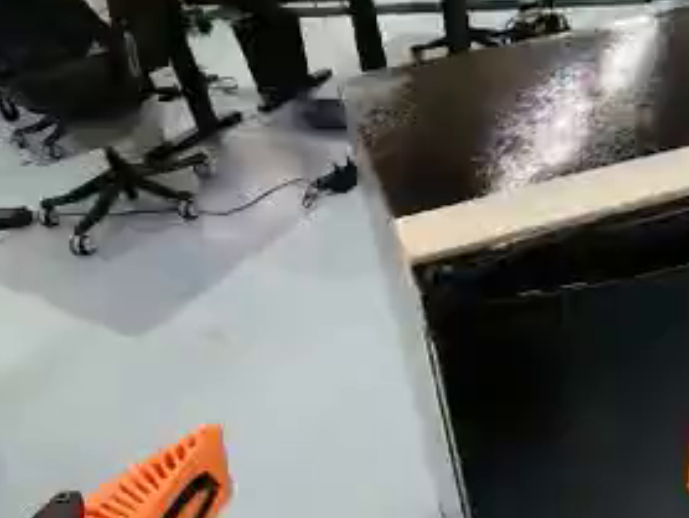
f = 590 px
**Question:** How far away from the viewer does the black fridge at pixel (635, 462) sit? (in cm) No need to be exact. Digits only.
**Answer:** 39

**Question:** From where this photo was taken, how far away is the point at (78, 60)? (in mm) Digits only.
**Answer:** 2004

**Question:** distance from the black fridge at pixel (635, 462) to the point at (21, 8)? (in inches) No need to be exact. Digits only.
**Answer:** 79

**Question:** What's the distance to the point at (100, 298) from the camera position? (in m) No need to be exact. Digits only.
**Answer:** 2.09

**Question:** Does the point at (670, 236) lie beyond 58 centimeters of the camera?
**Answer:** no

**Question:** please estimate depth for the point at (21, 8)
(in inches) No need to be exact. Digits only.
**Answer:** 74

